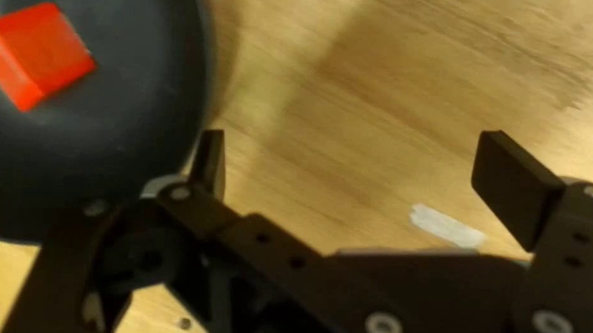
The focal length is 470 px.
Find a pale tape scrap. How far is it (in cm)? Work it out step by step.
Position in the image: (447, 226)
Opposite edges: (410, 211), (481, 245)
Size in the image = √((481 - 410)² + (245 - 211)²) = 79 px
Real size ≈ 4.2 cm
Depth = focal length · real size / size in the image = 470 · 4.2 / 79 = 25.0 cm
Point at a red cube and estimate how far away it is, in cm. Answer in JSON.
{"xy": [35, 50], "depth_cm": 22.0}
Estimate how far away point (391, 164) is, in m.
0.245
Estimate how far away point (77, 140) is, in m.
0.261
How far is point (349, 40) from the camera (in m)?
0.230
